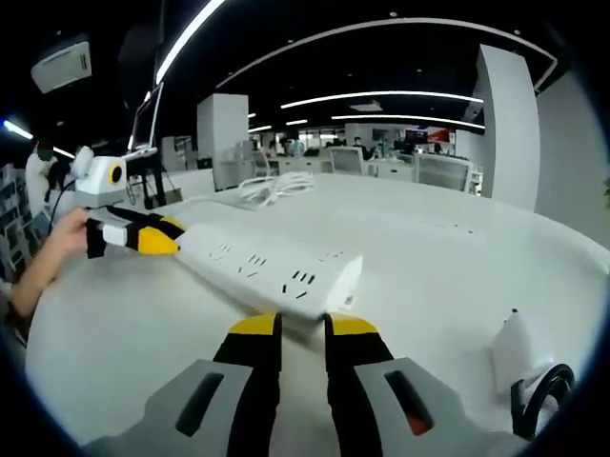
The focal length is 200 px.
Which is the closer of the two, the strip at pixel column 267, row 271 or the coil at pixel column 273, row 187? strip
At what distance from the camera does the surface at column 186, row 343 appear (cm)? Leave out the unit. 11.4
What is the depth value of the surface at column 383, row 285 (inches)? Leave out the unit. 6.9
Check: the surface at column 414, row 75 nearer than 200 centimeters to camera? No
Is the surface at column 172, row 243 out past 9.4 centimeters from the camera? Yes
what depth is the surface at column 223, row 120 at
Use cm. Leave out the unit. 386.4
